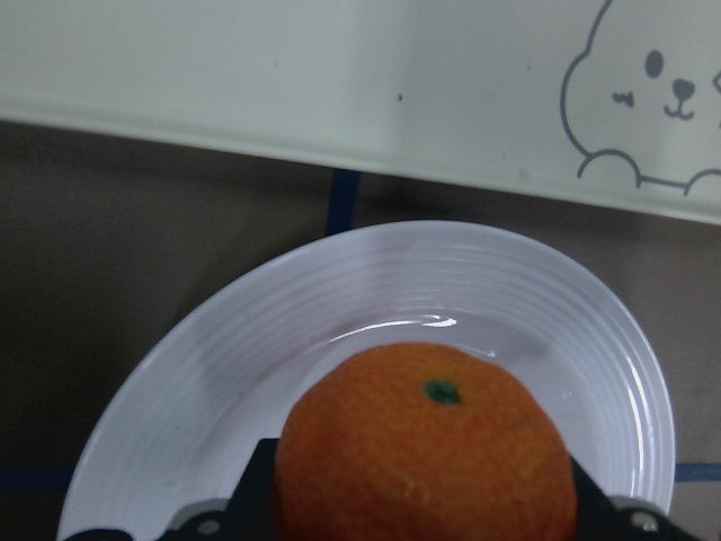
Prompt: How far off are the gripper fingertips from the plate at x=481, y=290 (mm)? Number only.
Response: 60

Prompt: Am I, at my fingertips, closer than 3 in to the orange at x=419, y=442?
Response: Yes

